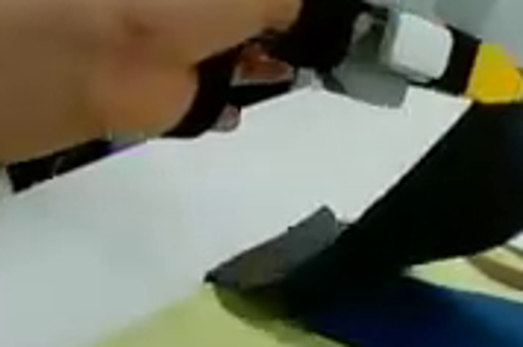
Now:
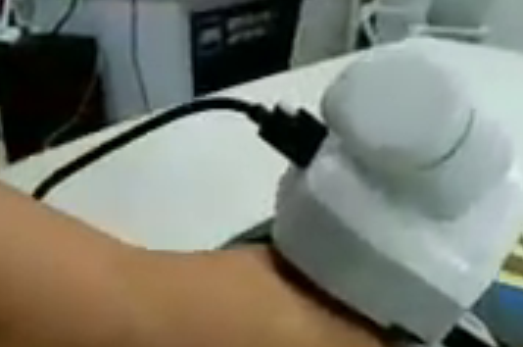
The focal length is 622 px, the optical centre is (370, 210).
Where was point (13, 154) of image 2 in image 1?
[19, 185]
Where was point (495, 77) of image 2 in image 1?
hidden
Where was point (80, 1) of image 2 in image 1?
hidden
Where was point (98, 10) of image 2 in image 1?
hidden
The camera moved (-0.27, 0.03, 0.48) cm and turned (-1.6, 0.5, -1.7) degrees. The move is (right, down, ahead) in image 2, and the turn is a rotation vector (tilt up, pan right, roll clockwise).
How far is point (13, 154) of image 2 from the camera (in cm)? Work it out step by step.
Match in image 1: (19, 185)
Lens distortion: too large to triangulate
Depth ≈ 259.9 cm
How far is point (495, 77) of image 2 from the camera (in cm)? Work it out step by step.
Match in image 1: hidden, so can't triangulate
Depth ≈ 97.2 cm
